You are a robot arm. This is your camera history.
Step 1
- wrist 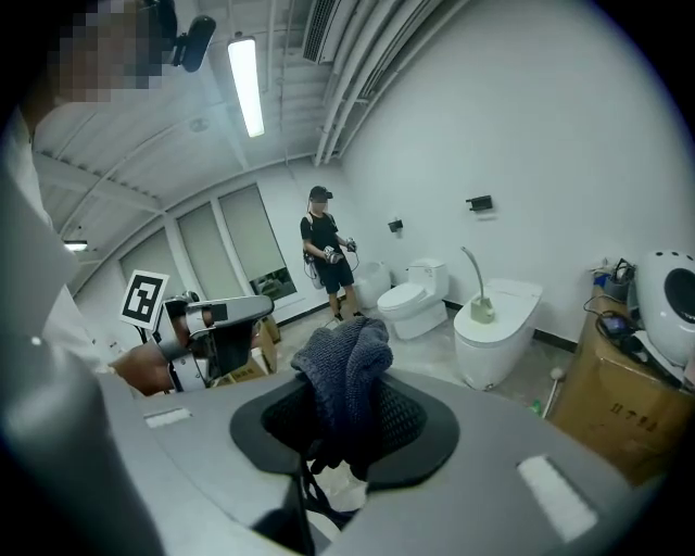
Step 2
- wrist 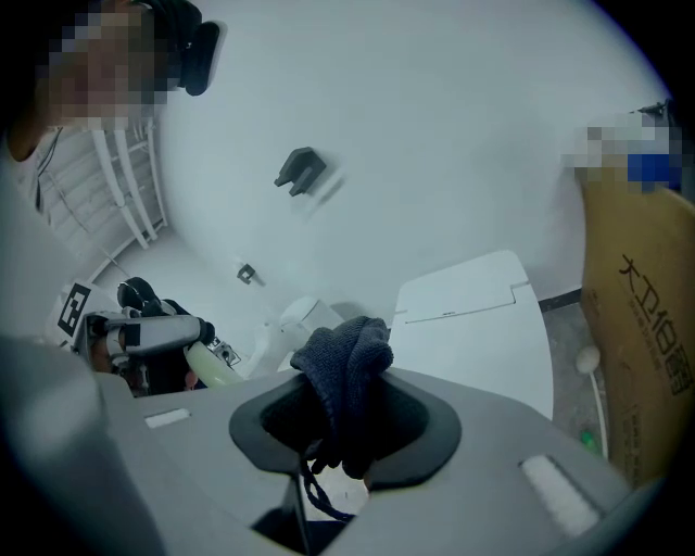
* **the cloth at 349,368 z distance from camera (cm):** 8.4
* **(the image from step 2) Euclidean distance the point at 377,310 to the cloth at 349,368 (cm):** 96.4
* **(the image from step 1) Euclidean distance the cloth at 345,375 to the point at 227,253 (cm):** 328.4
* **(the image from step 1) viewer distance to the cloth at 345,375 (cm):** 8.3
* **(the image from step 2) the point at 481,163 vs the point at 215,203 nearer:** point at 481,163
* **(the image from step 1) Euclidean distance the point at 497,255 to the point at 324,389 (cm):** 159.2
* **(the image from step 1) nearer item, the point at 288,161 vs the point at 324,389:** point at 324,389
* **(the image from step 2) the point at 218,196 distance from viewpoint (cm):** 85.6
